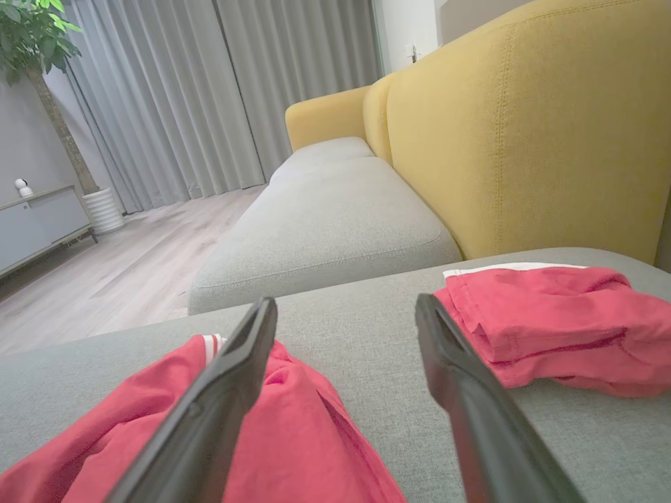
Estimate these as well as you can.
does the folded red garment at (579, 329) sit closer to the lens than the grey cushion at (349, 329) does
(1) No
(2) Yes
2
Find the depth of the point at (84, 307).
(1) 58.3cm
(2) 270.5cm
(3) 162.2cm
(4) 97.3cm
3
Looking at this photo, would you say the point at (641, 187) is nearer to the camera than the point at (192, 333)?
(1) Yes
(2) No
2
